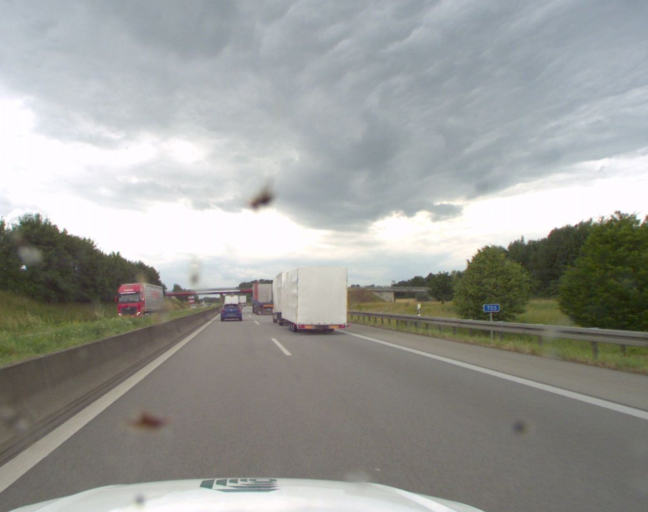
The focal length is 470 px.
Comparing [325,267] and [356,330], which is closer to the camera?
[325,267]

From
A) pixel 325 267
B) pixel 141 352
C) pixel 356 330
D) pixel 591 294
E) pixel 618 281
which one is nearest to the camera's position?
pixel 141 352

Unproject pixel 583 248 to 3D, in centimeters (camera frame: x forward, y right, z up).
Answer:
(2819, 1324, 16)

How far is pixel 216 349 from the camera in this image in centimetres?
1425

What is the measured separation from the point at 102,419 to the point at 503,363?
9021mm

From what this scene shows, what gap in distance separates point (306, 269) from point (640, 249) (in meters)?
17.0

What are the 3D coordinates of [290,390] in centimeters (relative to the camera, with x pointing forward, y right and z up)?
(770, -61, -222)

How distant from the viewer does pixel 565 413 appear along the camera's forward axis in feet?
21.6

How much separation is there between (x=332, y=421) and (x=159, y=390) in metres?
3.44

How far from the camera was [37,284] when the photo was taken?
159 ft

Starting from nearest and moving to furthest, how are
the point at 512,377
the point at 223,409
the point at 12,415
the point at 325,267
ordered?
the point at 12,415 → the point at 223,409 → the point at 512,377 → the point at 325,267

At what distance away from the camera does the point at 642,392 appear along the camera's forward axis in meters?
8.17

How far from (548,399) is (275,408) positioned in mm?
3970

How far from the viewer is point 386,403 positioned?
22.7 ft

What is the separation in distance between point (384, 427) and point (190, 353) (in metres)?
8.78

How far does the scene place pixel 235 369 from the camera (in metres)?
10.1

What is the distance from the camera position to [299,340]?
17408 millimetres

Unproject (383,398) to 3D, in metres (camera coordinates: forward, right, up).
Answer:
(7.27, 0.83, -2.14)

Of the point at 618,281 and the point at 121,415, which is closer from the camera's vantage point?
the point at 121,415

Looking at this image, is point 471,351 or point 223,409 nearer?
point 223,409

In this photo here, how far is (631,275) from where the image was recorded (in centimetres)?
2555

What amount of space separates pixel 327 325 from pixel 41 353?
48.2ft

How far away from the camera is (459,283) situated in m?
41.7
